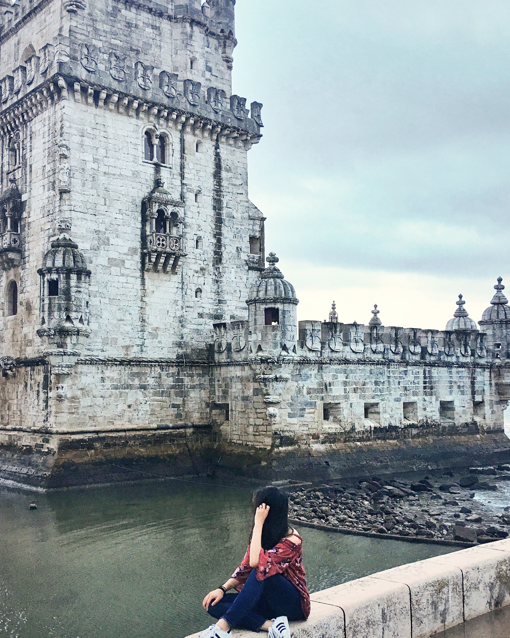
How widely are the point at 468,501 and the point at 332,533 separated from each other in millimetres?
6275

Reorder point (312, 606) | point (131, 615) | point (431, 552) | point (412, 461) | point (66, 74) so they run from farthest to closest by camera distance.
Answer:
point (412, 461), point (66, 74), point (431, 552), point (131, 615), point (312, 606)

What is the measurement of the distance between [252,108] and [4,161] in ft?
32.3

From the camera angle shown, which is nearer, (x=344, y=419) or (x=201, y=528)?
(x=201, y=528)

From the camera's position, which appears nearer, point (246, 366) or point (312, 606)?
point (312, 606)

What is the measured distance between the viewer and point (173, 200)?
23.9 m

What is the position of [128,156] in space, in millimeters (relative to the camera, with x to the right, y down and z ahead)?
(-4371, -5638, 23445)

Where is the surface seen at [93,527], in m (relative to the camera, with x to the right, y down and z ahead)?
(-3.86, 4.98, 16.16)

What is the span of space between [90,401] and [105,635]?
1258 centimetres

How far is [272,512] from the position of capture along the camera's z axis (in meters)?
5.53

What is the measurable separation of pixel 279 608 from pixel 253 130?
23982 mm

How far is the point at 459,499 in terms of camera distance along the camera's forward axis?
66.2 ft

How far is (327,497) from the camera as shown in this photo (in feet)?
63.2

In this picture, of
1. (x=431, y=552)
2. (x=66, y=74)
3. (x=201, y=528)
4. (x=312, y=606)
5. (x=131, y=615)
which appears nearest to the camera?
(x=312, y=606)

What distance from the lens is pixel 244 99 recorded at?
27.1 m

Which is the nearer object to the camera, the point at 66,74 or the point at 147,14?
the point at 66,74

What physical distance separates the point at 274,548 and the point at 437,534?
36.4 feet

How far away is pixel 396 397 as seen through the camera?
26.0 metres

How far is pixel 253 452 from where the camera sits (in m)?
22.1

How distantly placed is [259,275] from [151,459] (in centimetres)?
821

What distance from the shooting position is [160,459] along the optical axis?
23113mm

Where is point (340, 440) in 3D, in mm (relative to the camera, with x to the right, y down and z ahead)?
(2941, 4190, 23382)

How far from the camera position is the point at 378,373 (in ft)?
83.0
